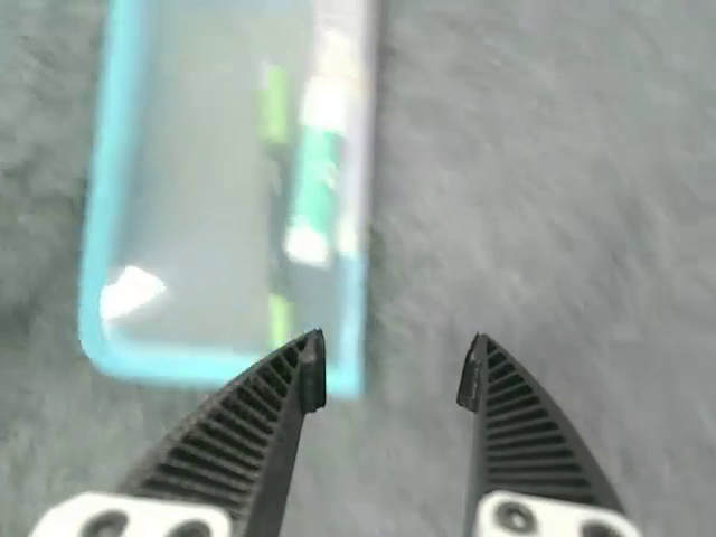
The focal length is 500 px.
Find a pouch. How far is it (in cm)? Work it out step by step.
Pixel: (201, 225)
Endpoints: (88, 188), (369, 200)
Size in the image = sqrt((369 - 88)^2 + (200 - 188)^2) = 281 px
Physical size ≈ 13.8 cm
Depth = focal length * physical size / size in the image = 500 * 13.8 / 281 = 24.6 cm
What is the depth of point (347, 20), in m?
0.285
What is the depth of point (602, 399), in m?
0.271
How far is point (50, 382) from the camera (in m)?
0.229
